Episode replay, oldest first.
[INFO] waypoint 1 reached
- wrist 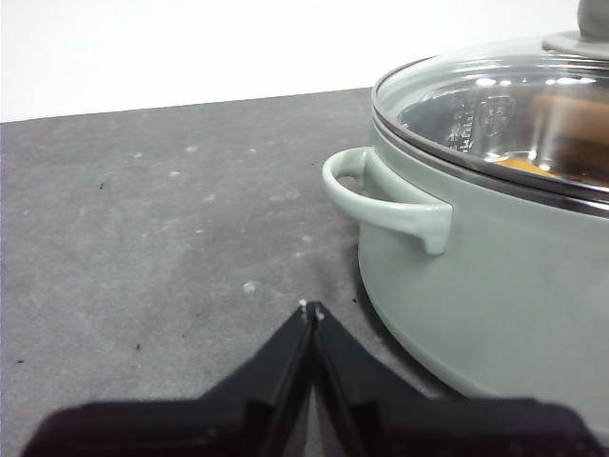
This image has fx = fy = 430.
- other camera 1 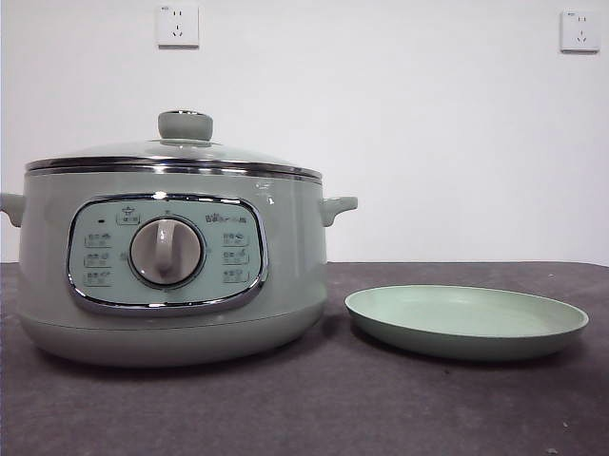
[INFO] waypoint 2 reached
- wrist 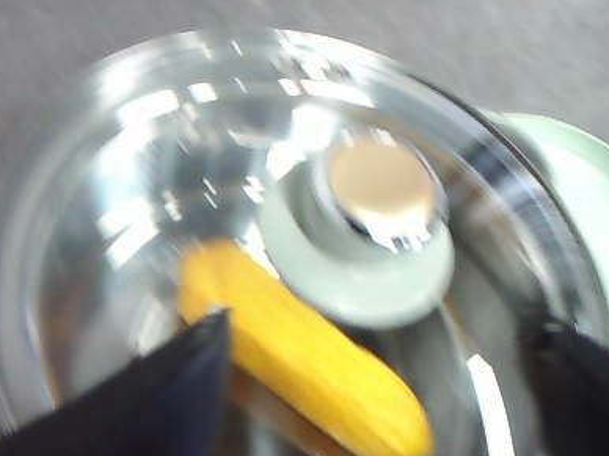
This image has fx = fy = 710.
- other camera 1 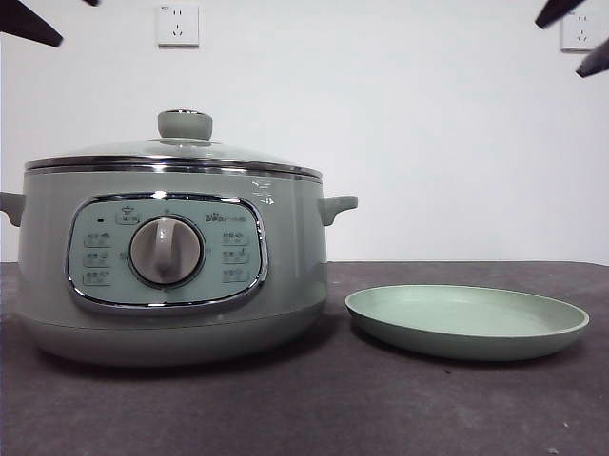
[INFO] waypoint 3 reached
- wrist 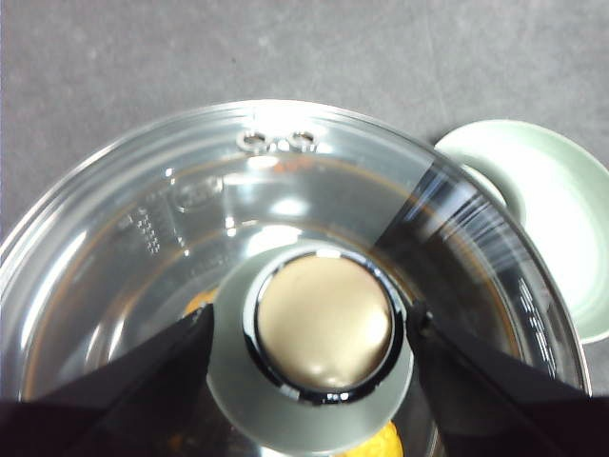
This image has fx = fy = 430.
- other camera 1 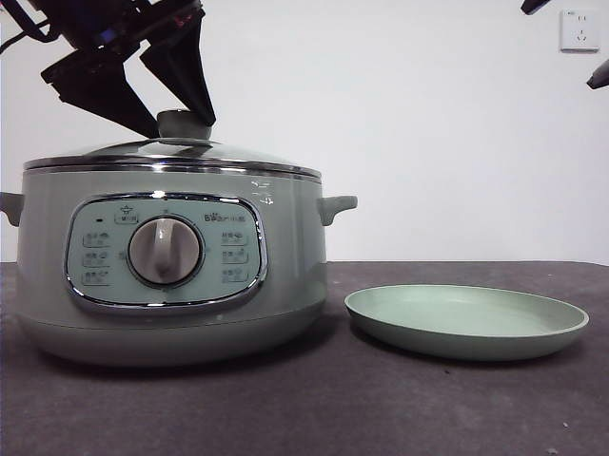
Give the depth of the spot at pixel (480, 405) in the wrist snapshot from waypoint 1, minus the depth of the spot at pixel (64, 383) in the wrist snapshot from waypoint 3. -12.8 cm
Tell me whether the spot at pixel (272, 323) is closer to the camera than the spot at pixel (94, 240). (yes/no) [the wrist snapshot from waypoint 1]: yes
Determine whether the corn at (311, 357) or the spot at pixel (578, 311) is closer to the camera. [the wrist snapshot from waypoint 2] the corn at (311, 357)
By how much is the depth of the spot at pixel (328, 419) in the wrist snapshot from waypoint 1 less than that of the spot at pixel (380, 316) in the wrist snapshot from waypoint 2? 13.8 cm
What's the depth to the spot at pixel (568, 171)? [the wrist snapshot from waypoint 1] 34.6 cm
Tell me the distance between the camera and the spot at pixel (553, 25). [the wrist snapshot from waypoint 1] 82.4 cm
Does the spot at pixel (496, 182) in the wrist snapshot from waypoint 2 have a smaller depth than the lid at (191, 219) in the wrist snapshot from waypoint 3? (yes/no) no
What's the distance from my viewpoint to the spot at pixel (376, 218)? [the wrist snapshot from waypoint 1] 18.0 cm
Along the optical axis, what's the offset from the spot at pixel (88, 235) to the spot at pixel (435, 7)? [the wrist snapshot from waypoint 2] 32.9 cm
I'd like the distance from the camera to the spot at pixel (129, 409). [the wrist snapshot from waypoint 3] 8.2 cm
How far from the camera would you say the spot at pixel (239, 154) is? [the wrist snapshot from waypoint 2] 33.1 cm
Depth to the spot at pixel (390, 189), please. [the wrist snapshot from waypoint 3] 22.4 cm
